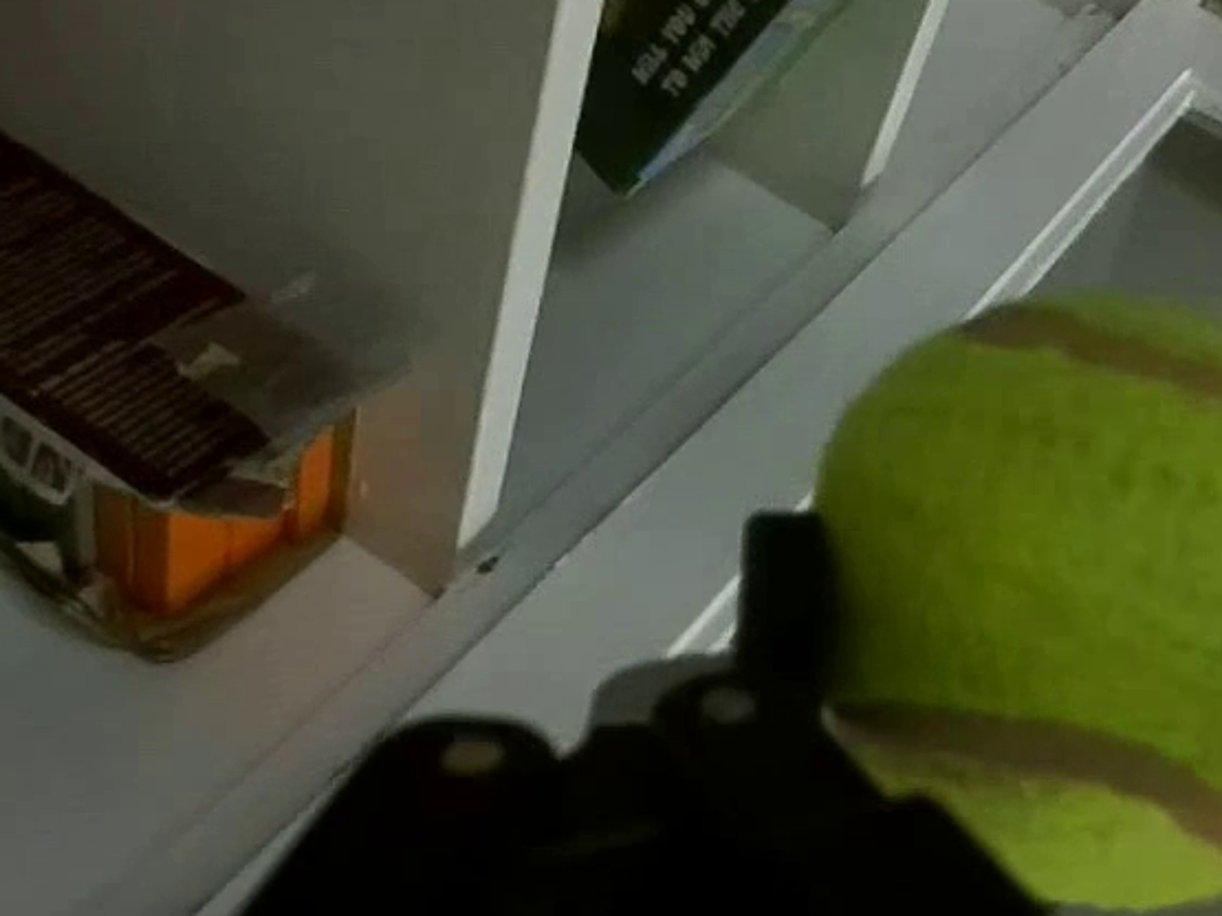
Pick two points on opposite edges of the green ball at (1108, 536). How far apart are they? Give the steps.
True size ≈ 6.0 cm
Edges: (1091, 293), (1136, 912)
Size in pixels = √((1136 - 1091)² + (912 - 293)²) = 621 px
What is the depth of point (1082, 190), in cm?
77.4
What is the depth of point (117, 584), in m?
0.50
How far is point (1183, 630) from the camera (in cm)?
14.0
